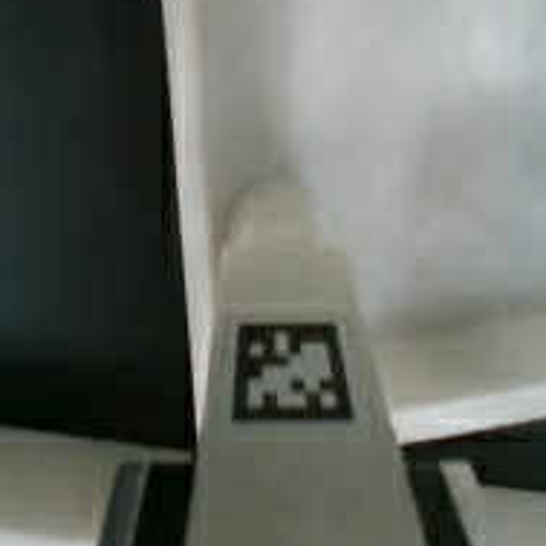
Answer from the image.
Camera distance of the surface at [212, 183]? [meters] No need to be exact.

I'd say 0.14 m.

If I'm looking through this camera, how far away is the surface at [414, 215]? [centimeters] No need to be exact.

Roughly 15 cm from the viewpoint.

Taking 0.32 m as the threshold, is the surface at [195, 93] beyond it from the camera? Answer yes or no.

no

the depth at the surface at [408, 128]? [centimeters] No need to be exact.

14 cm or so.

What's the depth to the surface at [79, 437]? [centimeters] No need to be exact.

Roughly 16 cm.

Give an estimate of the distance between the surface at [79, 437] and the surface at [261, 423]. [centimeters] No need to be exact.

Around 11 cm.

